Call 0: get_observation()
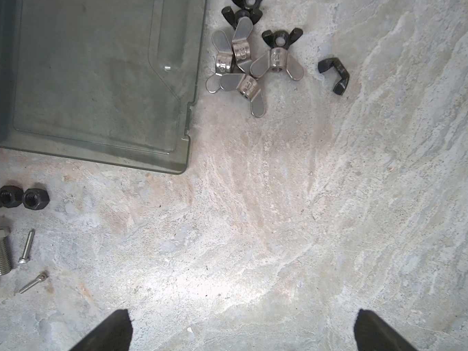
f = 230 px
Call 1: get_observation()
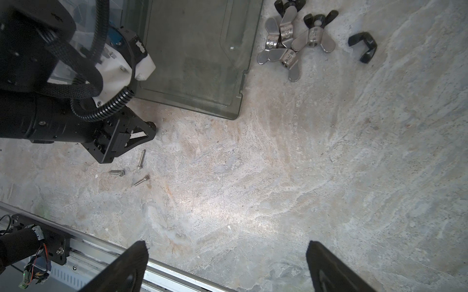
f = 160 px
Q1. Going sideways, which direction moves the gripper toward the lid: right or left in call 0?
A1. left

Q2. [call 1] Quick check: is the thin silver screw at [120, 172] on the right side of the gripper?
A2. nope

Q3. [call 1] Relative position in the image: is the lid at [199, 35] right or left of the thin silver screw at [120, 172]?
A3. right

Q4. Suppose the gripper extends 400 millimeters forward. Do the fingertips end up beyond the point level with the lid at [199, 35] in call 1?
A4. yep

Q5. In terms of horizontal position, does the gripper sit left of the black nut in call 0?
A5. nope

